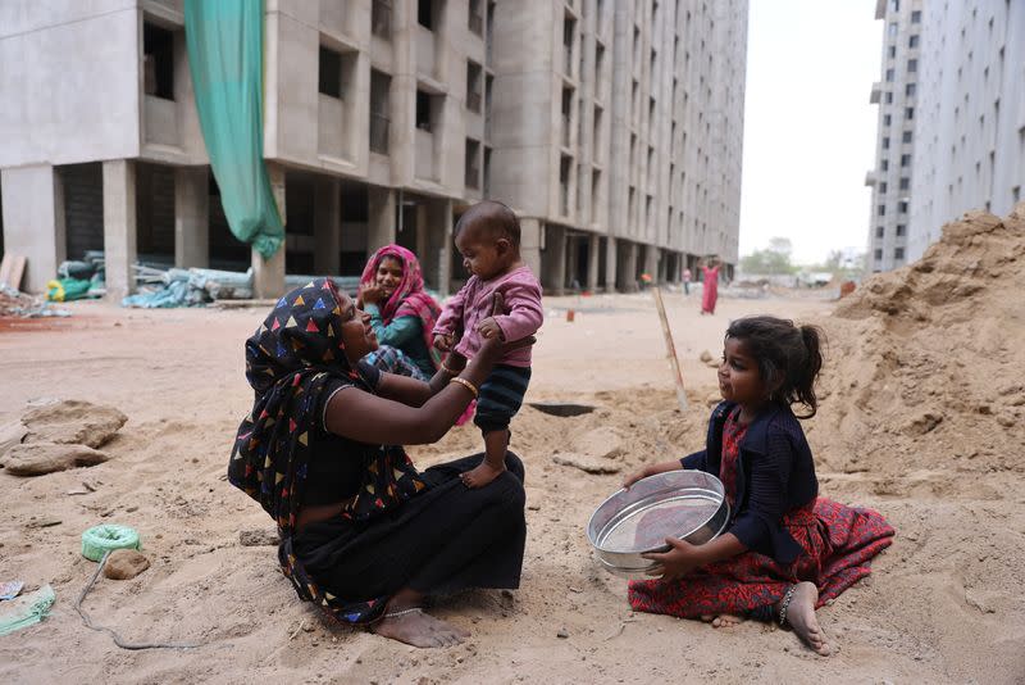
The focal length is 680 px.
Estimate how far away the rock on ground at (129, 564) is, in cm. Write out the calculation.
Edge pixels: (104, 564), (150, 564)
Real size ≈ 17.1 cm
Apparent size = 150 - 104 = 46 px
Depth = focal length · real size / apparent size = 680 · 17.1 / 46 = 252.8 cm
